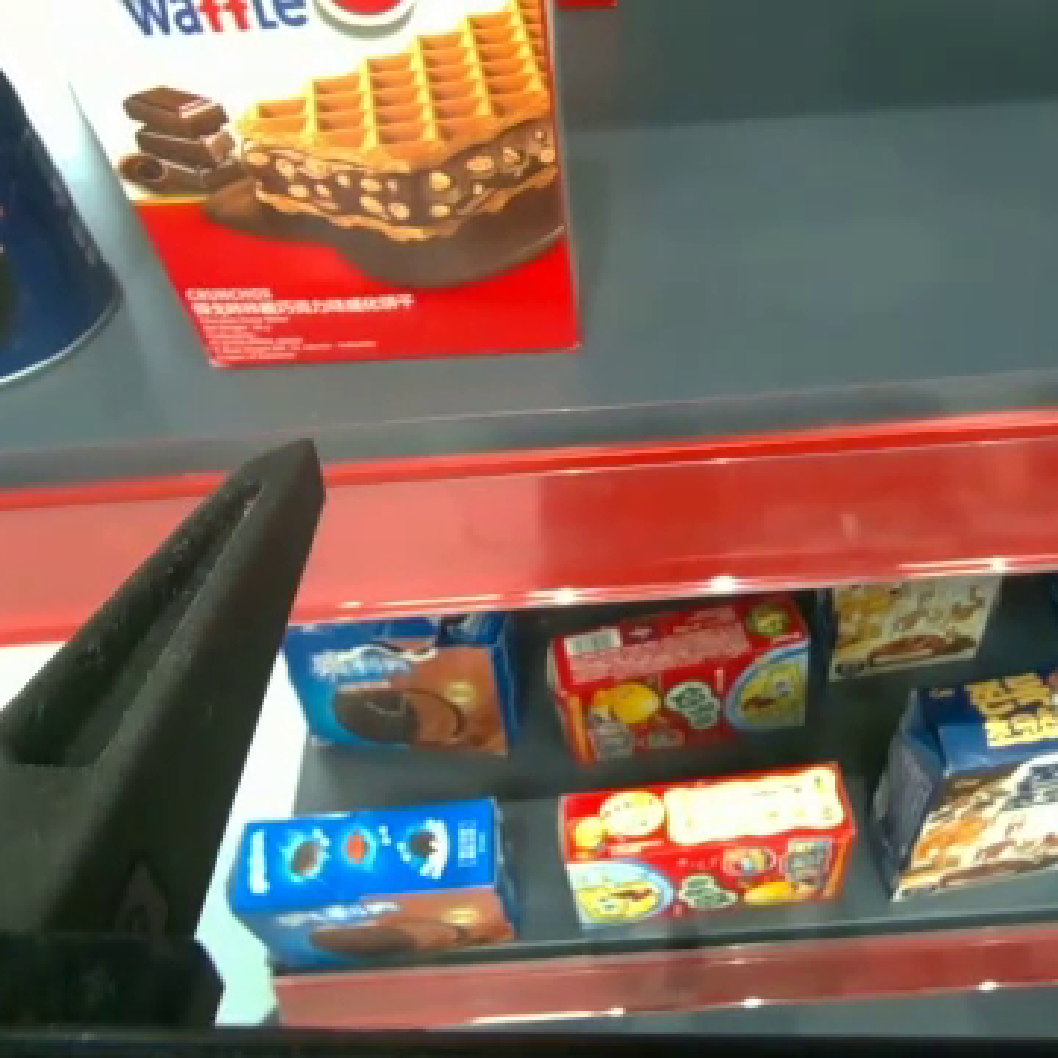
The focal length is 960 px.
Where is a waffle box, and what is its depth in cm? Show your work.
Pixel: (327, 130)
Edges: (124, 185), (559, 162)
Apparent size = √((559 - 124)² + (185 - 162)²) = 436 px
Physical size ≈ 9.3 cm
Depth = focal length × physical size / apparent size = 960 × 9.3 / 436 = 20.5 cm
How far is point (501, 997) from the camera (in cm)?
56.0
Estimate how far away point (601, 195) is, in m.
0.281
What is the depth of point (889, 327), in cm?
24.0
